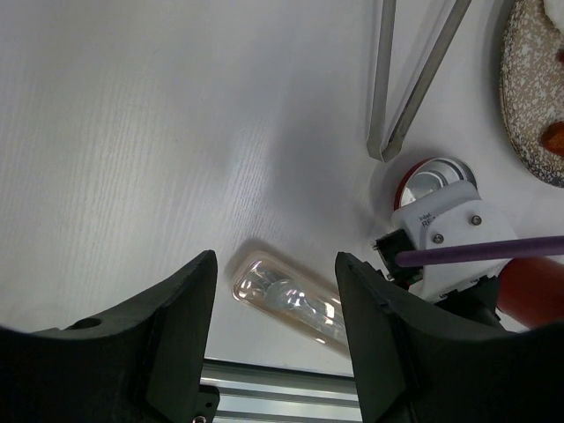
Next: the point at (131, 31) or the point at (512, 166), which is closer to the camera?
=> point at (131, 31)
Is the point at (549, 209) out past 70 cm from the camera?
=> No
How far is the point at (202, 379) from where the picture was taken in cm? Digits only.
=> 34.7
Tell me which of the point at (262, 372) and the point at (416, 76) is more distant from the lens.
=> point at (262, 372)
Report the depth value at the point at (214, 348). [cm] Digits only.
=> 34.4
Kindly provide the distance between the point at (416, 76) and the point at (549, 209). [cm] Digits only.
=> 24.1
How long would a straight line from the point at (214, 348) to the point at (262, 372) be in cm? Digits only.
=> 6.4
Straight-line distance, the point at (512, 166) to the point at (131, 31) in cm? Digits only.
=> 38.8
